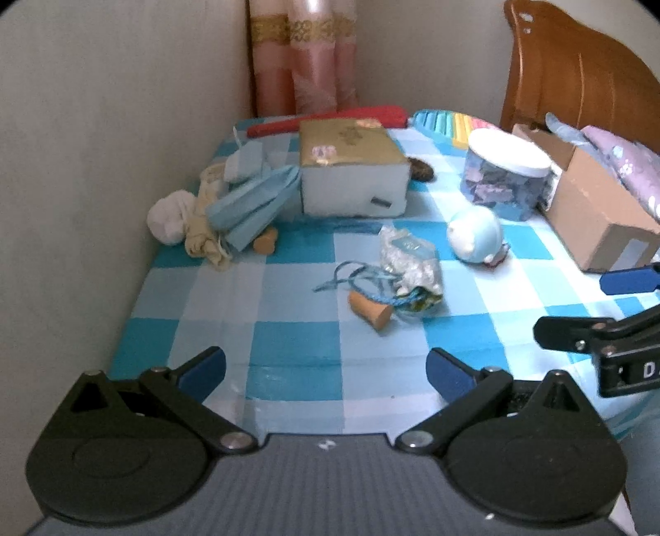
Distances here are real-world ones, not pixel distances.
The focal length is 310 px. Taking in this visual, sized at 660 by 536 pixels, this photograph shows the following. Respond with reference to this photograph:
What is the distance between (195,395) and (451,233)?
0.21m

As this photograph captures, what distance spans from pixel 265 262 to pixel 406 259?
11.0cm

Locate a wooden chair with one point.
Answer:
[578, 74]

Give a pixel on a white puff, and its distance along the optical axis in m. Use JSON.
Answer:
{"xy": [170, 217], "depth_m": 0.243}

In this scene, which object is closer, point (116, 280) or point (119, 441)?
point (119, 441)

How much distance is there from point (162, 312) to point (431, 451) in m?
0.21

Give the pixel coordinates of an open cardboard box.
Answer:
[596,206]

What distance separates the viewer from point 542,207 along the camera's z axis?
29.3cm

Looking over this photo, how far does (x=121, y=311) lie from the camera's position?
199 millimetres

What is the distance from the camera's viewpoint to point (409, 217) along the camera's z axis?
0.29m

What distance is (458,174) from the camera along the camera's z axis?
36.1cm

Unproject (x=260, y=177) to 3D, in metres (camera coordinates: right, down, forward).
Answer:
(-0.054, -0.080, 0.236)

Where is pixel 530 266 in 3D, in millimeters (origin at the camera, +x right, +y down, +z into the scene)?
(188, -10, 239)

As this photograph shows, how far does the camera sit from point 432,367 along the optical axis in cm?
13.2

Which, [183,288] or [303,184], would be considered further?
[303,184]

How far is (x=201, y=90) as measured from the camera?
0.33 meters

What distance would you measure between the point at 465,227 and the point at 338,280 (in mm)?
107

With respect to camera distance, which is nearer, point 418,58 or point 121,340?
point 121,340

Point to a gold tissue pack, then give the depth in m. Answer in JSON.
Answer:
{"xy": [351, 167], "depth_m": 0.245}

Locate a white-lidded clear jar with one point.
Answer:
(505, 175)

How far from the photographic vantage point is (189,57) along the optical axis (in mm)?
274

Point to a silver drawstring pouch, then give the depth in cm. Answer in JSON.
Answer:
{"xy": [411, 266], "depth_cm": 20.6}

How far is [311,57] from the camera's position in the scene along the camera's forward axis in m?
0.49
